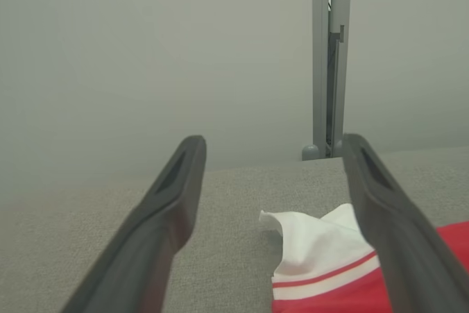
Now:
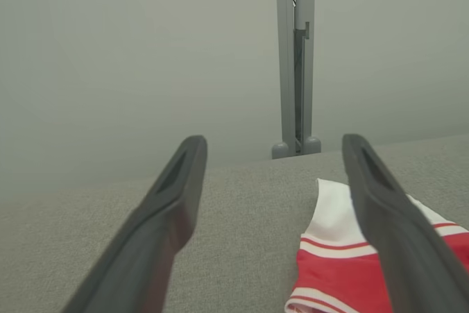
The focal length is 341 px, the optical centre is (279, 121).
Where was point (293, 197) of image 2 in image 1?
[328, 198]
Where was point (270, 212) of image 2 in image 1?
[305, 211]
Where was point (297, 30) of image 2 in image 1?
[332, 34]
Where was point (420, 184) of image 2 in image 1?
[458, 190]
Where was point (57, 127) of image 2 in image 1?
[98, 123]
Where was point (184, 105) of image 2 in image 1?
[217, 105]
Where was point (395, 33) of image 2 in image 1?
[431, 38]
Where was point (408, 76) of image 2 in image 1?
[443, 82]
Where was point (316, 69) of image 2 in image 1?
[348, 72]
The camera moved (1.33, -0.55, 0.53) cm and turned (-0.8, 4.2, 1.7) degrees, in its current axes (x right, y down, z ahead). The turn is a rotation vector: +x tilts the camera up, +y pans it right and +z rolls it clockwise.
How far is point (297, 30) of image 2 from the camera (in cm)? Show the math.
In image 1: (332, 34)
Lens distortion: small
With the camera's turn undone = (332, 34) rotated by (0.8, -4.2, -1.7) degrees = (304, 29)
Parallax in x = 304 - 297 = 7 px, too small to triangulate
Depth ≈ 68.7 cm
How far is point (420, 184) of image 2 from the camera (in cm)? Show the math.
In image 1: (458, 190)
Lens distortion: small
With the camera's turn undone = (458, 190) rotated by (0.8, -4.2, -1.7) degrees = (429, 178)
Parallax in x = 429 - 420 = 9 px, too small to triangulate
Depth ≈ 39.7 cm
